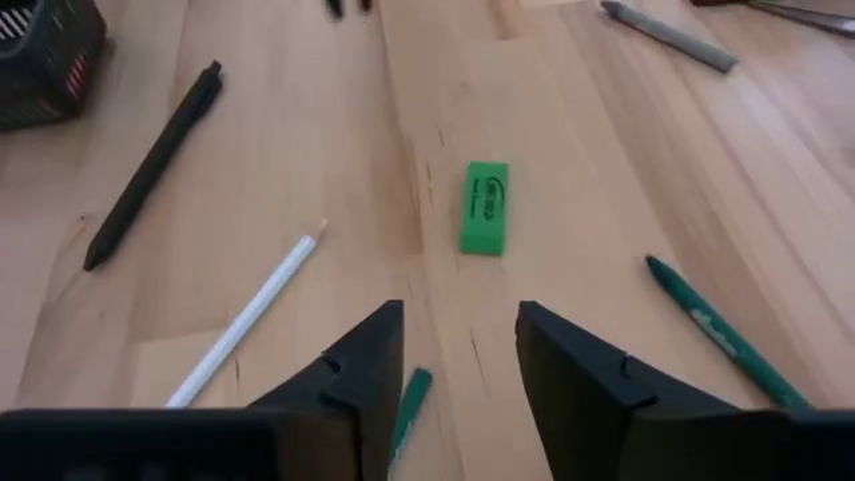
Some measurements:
Which side of the frame, left or right, is free of the green pen located at x=722, y=334? Answer in JSON. -> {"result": "left"}
If the black pen located at x=150, y=167 were slid sideways to the nearer side edge of the photo, which edge would it reach, right or left? Answer in JSON. -> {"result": "left"}
If the box drawn around the green eraser is expanded until it covers the black pen located at x=150, y=167 too, which vertical edge of the box stays where it was, the left or right one? Answer in JSON. -> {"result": "right"}
If the green eraser is handed over to where the green pen located at x=722, y=334 sits, which way does it travel in the image, left or right? Answer in JSON. -> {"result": "right"}
A curtain is lowered over the photo from its top edge. Which of the green pen located at x=722, y=334 or the black pen located at x=150, y=167 gets covered first? Answer in JSON. -> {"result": "the black pen"}
